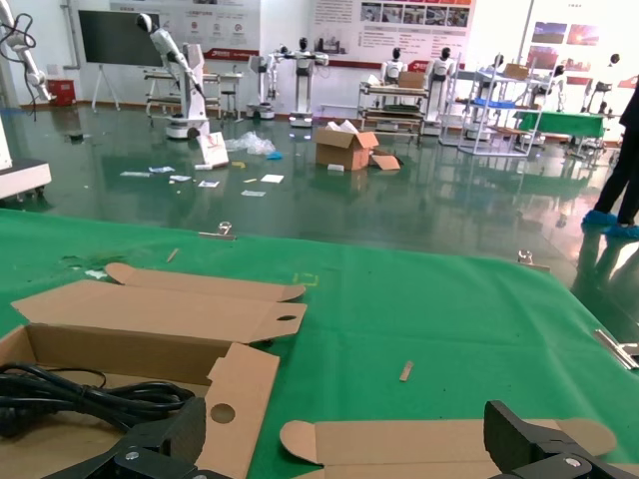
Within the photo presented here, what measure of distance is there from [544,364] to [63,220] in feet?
2.82

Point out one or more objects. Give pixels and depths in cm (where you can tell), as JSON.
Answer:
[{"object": "plain lid", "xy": [439, 443], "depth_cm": 35.4}, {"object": "cord", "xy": [81, 394]}]

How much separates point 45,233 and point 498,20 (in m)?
5.95

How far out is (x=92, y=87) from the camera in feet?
19.12

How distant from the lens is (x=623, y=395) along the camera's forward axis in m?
0.43

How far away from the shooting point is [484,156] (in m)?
4.89

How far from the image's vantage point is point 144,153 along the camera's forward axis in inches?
163.54

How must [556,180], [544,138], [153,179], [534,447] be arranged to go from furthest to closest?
[544,138]
[556,180]
[153,179]
[534,447]

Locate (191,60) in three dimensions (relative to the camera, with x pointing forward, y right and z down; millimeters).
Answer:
(4365, -1465, -2044)

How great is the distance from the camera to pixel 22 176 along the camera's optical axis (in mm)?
2553

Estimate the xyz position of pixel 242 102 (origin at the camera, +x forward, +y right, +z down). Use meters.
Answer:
(5.843, -1.190, -2.095)

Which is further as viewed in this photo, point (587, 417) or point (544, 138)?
point (544, 138)

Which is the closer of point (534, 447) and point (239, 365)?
point (534, 447)

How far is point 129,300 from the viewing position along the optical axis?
0.49 m

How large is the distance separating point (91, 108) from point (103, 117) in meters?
0.69

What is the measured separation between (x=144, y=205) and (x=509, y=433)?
3.15 meters

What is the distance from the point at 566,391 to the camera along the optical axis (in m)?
0.43

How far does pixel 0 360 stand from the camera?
14.47 inches
